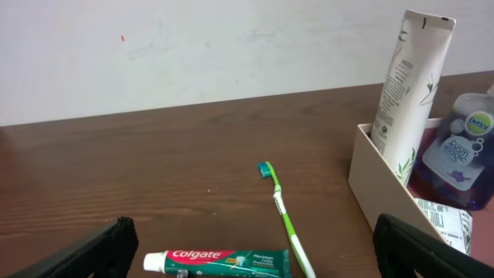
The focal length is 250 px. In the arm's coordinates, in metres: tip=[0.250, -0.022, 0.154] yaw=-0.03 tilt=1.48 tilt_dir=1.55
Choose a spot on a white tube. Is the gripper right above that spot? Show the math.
White tube: at (426, 32)
Where the gripper would land: below the image
Error right in the image ≈ 0.150 m
Error up in the image ≈ 0.160 m
Image right, in the arm's axes = (cos(yaw), sin(yaw)) = (cos(-0.03), sin(-0.03)) = (1.000, -0.030)
Image up, in the arm's axes = (-sin(yaw), cos(yaw)) = (0.030, 1.000)
Move = error right × image right + error up × image up = 0.150 × (1.000, -0.030) + 0.160 × (0.030, 1.000) = (0.155, 0.155) m
Target = tip + move = (0.250, -0.022) + (0.155, 0.155) = (0.405, 0.133) m
Distance to move = √(0.155² + 0.155²) = 0.219 m
Lined up (within 0.02 m)? 0.219 ≥ 0.02, so no
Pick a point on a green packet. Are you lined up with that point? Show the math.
Green packet: at (259, 263)
Where the gripper would land: below the image
Error right in the image ≈ 0.002 m
Error up in the image ≈ 0.080 m
Image right, in the arm's axes = (cos(yaw), sin(yaw)) = (cos(-0.03), sin(-0.03)) = (1.000, -0.030)
Image up, in the arm's axes = (-sin(yaw), cos(yaw)) = (0.030, 1.000)
Move = error right × image right + error up × image up = 0.002 × (1.000, -0.030) + 0.080 × (0.030, 1.000) = (0.004, 0.080) m
Target = tip + move = (0.250, -0.022) + (0.004, 0.080) = (0.254, 0.058) m
Distance to move = √(0.004² + 0.080²) = 0.080 m
Lined up (within 0.02 m)? 0.080 ≥ 0.02, so no
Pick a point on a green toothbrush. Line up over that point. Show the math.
Green toothbrush: at (266, 169)
Where the gripper would land: below the image
Error right in the image ≈ 0.016 m
Error up in the image ≈ 0.233 m
Image right, in the arm's axes = (cos(yaw), sin(yaw)) = (cos(-0.03), sin(-0.03)) = (1.000, -0.030)
Image up, in the arm's axes = (-sin(yaw), cos(yaw)) = (0.030, 1.000)
Move = error right × image right + error up × image up = 0.016 × (1.000, -0.030) + 0.233 × (0.030, 1.000) = (0.023, 0.233) m
Target = tip + move = (0.250, -0.022) + (0.023, 0.233) = (0.273, 0.211) m
Distance to move = √(0.023² + 0.233²) = 0.234 m
Lined up to begin with (within 0.02 m)? 0.234 ≥ 0.02, so no
